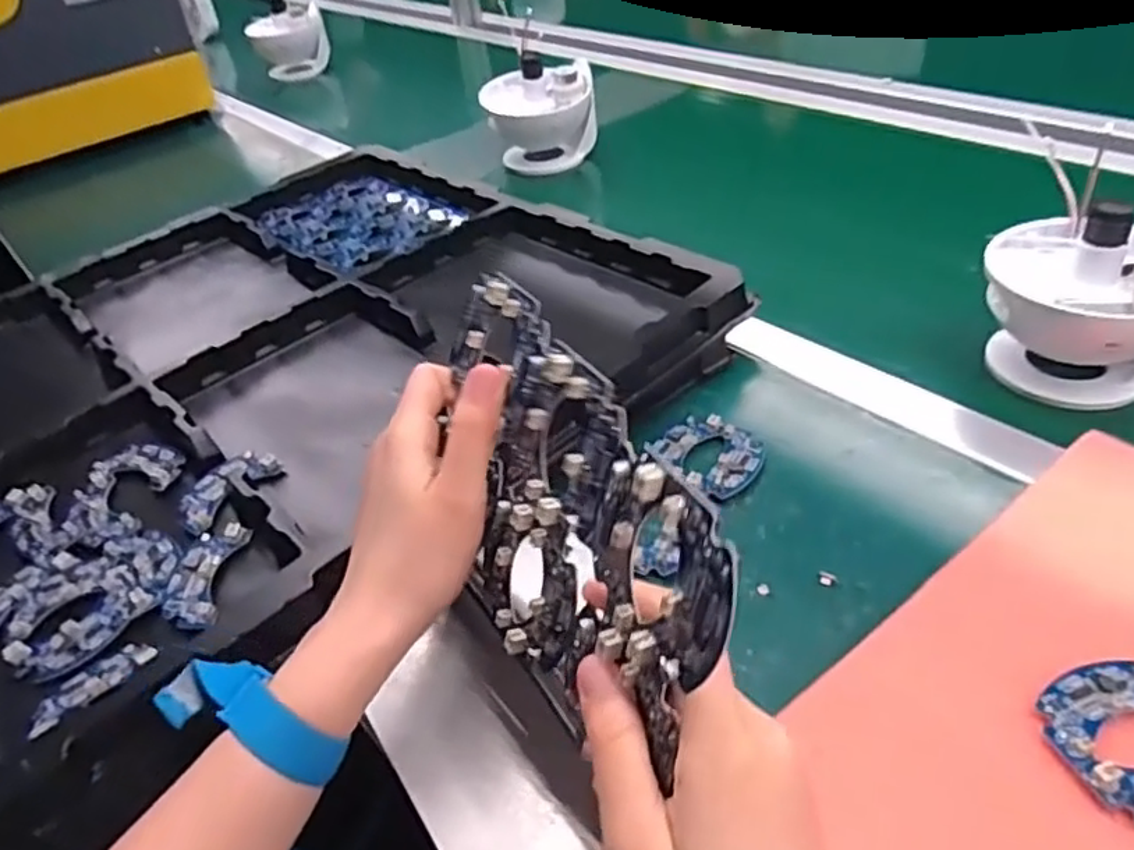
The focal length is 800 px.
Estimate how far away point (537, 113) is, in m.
0.858
